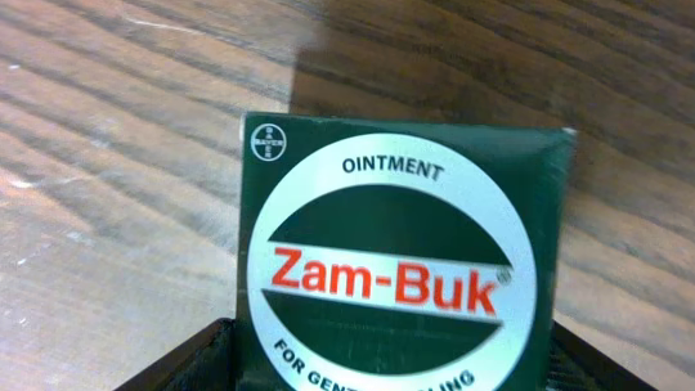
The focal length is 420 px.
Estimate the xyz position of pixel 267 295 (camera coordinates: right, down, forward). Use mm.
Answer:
(-16, 19, 83)

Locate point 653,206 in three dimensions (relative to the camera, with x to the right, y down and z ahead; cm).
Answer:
(7.6, 0.3, 9.8)

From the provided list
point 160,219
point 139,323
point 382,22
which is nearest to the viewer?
point 382,22

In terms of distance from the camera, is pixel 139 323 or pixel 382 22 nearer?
pixel 382 22

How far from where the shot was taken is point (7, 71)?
120 mm

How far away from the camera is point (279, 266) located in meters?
0.082

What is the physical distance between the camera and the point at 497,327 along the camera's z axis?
0.241 ft

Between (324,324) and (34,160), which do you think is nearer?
(324,324)

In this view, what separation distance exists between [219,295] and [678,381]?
0.143 m

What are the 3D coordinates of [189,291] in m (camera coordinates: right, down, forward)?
(-0.051, 0.031, 0.140)

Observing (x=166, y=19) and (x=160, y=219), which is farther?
(x=160, y=219)

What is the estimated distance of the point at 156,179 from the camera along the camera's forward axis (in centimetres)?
12.5

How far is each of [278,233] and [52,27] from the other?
0.087 metres

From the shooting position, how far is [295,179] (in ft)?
0.263

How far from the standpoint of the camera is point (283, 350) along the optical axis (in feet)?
0.270

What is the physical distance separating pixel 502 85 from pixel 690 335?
9.0 centimetres

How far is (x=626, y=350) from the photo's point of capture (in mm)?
117

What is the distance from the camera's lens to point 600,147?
95mm

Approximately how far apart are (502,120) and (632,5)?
3.5 cm

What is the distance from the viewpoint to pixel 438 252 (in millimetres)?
75

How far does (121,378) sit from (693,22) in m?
0.210

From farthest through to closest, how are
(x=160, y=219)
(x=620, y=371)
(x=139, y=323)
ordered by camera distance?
(x=139, y=323) > (x=160, y=219) > (x=620, y=371)

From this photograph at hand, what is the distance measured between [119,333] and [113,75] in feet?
0.310
